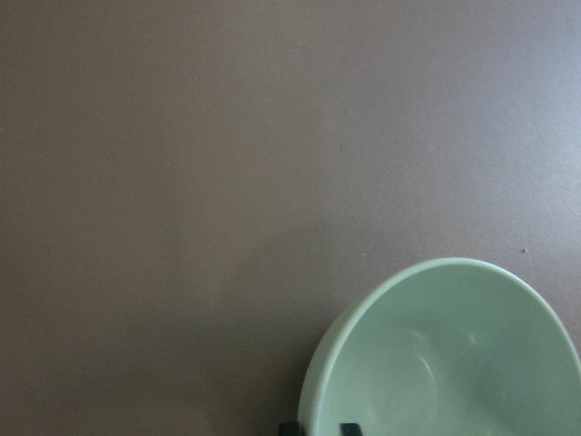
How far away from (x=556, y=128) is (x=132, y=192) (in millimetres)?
270

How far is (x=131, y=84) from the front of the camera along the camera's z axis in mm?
199

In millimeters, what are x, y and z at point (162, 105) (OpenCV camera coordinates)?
(-61, -55, 202)

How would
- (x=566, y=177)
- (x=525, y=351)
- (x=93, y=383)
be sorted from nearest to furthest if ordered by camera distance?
1. (x=93, y=383)
2. (x=525, y=351)
3. (x=566, y=177)

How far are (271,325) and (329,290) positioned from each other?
35mm

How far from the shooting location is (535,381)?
19.6cm

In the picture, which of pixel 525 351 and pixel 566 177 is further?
pixel 566 177

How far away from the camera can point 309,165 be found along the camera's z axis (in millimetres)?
217

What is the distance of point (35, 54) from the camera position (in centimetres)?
18.7

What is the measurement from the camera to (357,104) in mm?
232

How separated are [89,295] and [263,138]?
10.8 cm

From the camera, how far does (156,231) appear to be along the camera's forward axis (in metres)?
0.19

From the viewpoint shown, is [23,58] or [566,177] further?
[566,177]

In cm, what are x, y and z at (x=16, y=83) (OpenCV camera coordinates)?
(-11.9, -6.0, 18.3)

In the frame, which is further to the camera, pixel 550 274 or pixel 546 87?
pixel 546 87

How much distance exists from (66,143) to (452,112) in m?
0.21

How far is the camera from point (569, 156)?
11.08 inches

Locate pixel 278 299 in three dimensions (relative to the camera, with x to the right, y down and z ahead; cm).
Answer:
(-0.6, 3.9, 20.6)

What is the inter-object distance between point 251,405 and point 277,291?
0.05 metres

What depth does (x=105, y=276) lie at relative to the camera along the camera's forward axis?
7.23 inches

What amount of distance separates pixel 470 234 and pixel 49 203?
0.22 metres

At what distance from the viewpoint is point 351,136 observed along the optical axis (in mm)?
228

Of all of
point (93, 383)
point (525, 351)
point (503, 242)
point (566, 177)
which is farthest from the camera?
point (566, 177)
